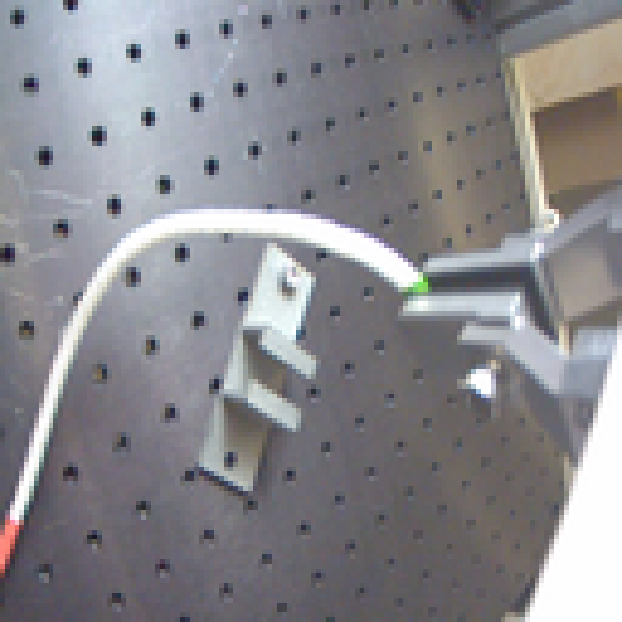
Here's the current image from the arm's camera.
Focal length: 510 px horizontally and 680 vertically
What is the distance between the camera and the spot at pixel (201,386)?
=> 23.2 centimeters
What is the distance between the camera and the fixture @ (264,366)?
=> 24.7 centimeters
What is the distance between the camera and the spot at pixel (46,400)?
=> 17.3 centimeters
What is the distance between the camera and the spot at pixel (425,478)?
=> 31.7 centimeters
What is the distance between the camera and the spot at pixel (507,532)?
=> 37.5 centimeters
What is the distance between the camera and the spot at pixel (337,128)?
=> 27.7 centimeters
